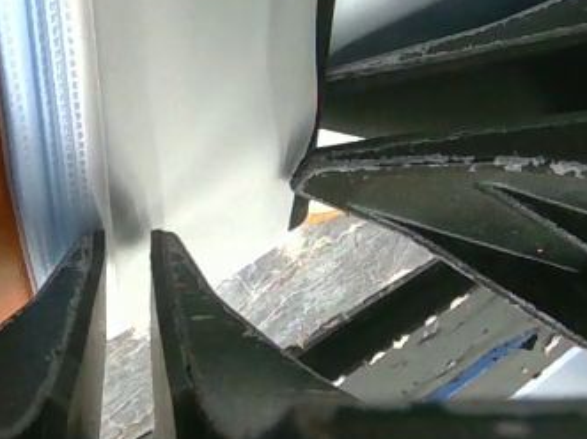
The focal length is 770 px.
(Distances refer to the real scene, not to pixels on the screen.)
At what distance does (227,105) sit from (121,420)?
0.100m

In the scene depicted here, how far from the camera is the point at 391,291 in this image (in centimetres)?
29.5

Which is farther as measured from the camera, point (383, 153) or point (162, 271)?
point (383, 153)

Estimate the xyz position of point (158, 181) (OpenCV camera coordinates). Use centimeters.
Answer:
(-2.6, -0.7, 14.6)

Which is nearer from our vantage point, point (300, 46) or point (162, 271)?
point (162, 271)

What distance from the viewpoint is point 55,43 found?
0.362 feet

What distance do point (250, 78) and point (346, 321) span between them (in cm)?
14.7

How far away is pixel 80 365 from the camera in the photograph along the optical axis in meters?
0.086

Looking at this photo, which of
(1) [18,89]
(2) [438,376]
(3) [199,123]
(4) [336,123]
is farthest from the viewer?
(2) [438,376]

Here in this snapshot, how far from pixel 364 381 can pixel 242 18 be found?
189mm

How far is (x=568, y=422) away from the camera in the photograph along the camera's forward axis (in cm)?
3.7

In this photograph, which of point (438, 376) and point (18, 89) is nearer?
point (18, 89)

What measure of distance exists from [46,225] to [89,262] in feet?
0.063

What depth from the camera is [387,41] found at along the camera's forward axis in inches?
6.53

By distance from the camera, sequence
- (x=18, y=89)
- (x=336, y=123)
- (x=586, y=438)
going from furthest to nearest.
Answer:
(x=336, y=123), (x=18, y=89), (x=586, y=438)

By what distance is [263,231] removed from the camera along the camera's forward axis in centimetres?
17.8

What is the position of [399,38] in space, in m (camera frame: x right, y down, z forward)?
(0.022, -0.038, 0.167)

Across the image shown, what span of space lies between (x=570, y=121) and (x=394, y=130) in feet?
0.122

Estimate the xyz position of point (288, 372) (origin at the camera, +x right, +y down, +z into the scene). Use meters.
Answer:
(-0.001, 0.016, 0.085)

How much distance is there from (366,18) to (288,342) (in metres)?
0.116

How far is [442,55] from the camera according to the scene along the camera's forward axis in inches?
6.29

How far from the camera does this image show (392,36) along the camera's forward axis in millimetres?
165

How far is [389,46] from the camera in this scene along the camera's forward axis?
167 mm
